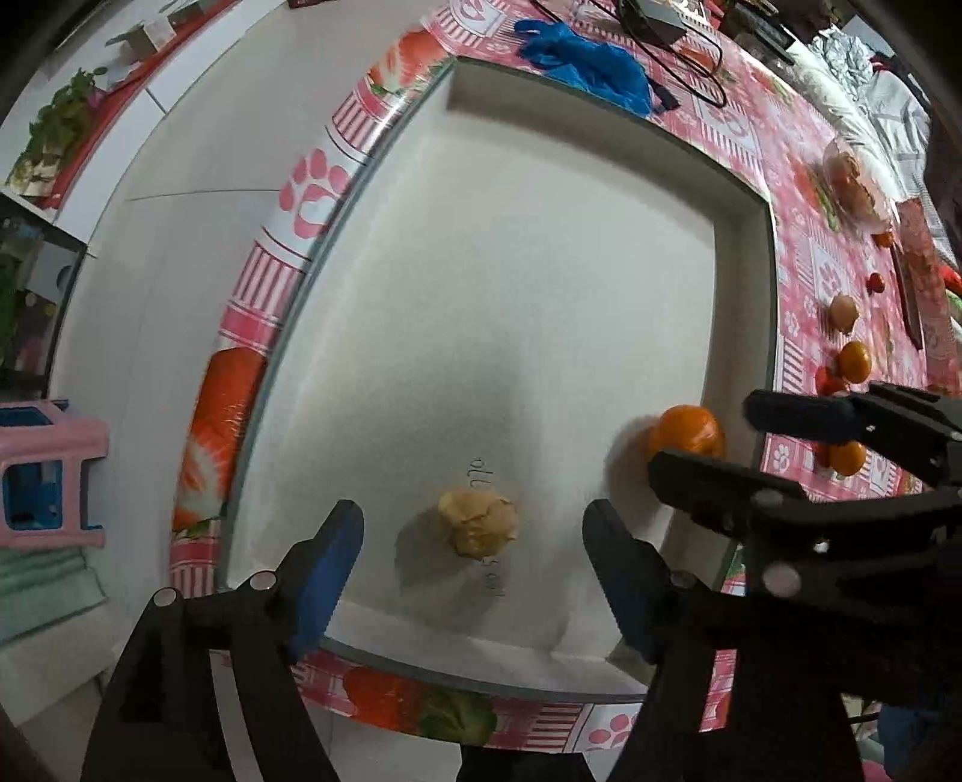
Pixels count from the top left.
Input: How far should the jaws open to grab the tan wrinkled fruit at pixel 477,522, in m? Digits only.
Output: 0.026
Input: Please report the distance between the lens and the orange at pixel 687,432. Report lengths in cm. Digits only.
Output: 13.6
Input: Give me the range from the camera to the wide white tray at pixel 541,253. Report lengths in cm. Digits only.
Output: 16.3
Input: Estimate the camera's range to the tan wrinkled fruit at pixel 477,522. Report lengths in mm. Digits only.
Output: 125
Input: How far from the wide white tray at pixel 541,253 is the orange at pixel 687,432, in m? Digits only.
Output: 0.105
